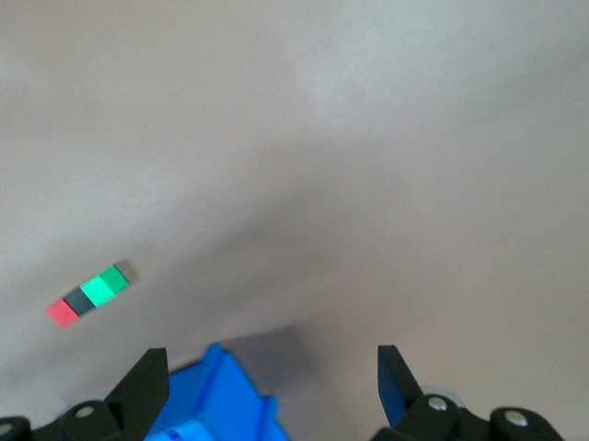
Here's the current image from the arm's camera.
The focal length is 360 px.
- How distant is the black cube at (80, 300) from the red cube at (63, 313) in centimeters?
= 3.0
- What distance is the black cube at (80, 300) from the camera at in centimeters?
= 49.2
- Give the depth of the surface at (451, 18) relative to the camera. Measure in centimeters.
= 37.1
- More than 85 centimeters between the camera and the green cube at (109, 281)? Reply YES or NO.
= NO
